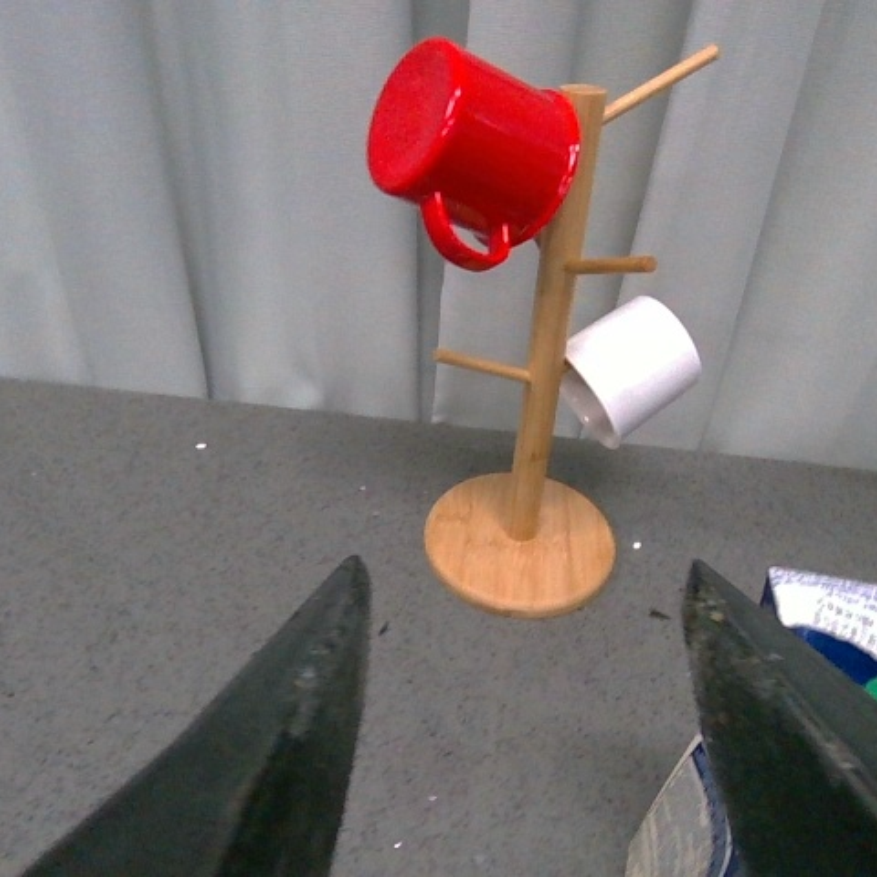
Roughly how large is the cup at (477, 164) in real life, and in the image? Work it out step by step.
Real size ~ 9.0 cm
Opposite edges: (373, 116), (559, 202)
Size in pixels = sqrt((559 - 373)**2 + (202 - 116)**2) = 205 px
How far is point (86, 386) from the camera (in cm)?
63.2
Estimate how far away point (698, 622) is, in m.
0.094
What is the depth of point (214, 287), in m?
0.582
